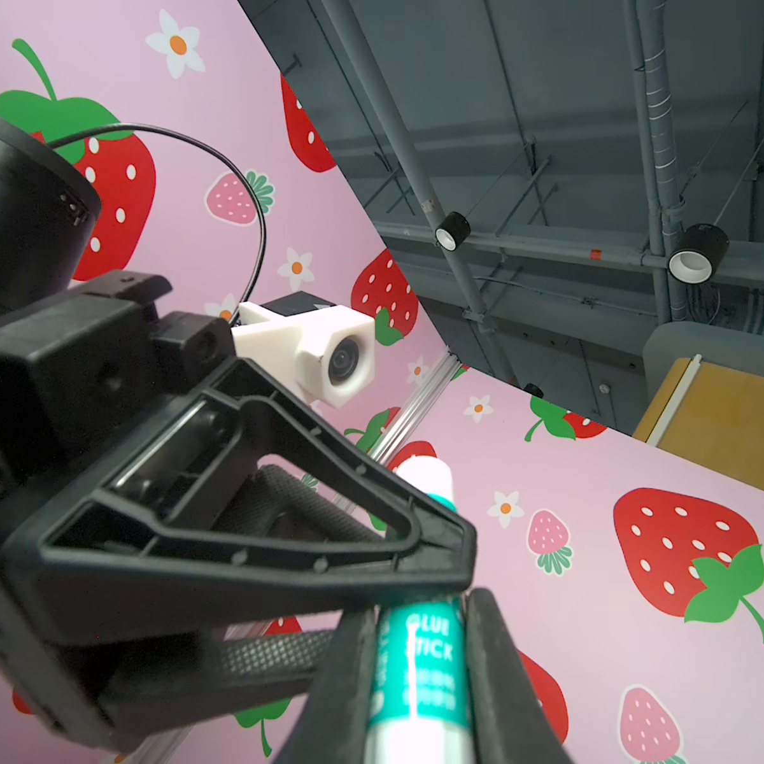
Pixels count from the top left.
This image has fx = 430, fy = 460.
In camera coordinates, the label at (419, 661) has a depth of 7.5 centimetres.
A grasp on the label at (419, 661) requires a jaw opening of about 1.6 centimetres.
